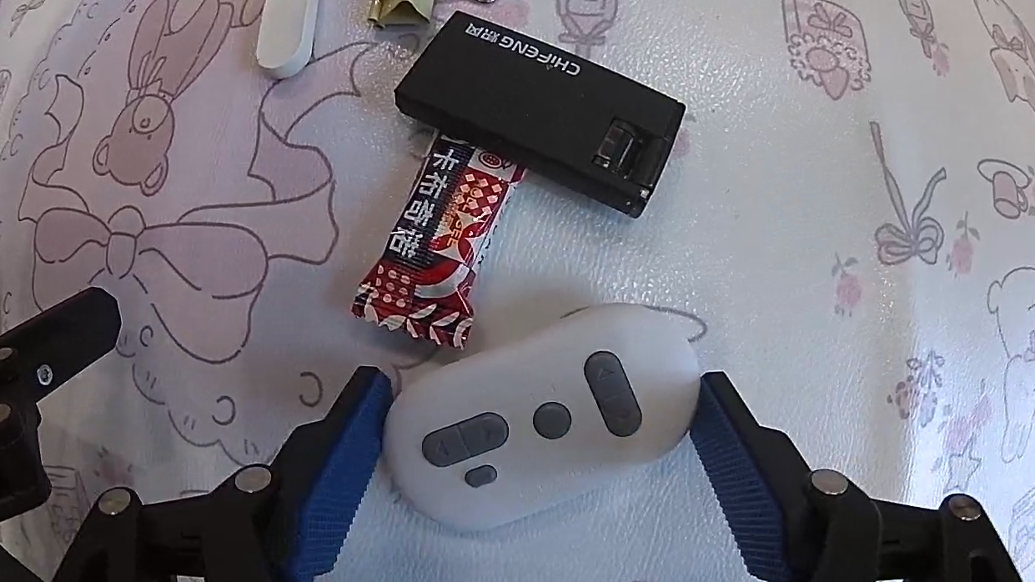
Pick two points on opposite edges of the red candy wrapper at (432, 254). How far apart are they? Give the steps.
Physical size ~ 4.8 cm
Edge pixels: (406, 331), (470, 144)
Size in the image = sqrt((470 - 406)**2 + (331 - 144)**2) = 198 px
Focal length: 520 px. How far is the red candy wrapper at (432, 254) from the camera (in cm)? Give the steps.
Distance from the camera = focal length * physical size / size in the image = 520 * 4.8 / 198 = 12.6 cm
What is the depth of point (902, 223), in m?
0.128
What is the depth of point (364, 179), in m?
0.131
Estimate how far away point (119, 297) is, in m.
0.125
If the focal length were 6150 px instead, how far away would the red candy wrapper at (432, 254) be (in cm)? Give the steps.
Distance from the camera = focal length * physical size / size in the image = 6150 * 4.8 / 198 = 149.1 cm
